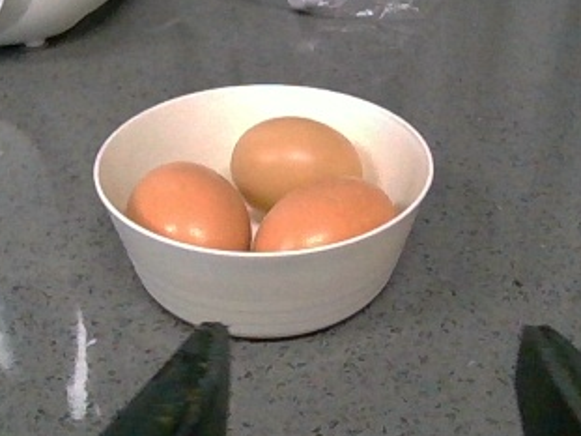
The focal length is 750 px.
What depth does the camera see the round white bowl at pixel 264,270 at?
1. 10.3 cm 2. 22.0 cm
2. 22.0 cm
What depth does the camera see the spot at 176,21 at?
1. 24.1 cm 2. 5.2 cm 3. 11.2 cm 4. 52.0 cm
4. 52.0 cm
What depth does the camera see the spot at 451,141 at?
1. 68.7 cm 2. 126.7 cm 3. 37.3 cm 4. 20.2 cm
3. 37.3 cm
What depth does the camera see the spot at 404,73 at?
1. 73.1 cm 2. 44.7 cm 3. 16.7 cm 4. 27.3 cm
2. 44.7 cm
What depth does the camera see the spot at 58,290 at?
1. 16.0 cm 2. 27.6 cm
2. 27.6 cm
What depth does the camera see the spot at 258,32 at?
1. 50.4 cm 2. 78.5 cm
1. 50.4 cm
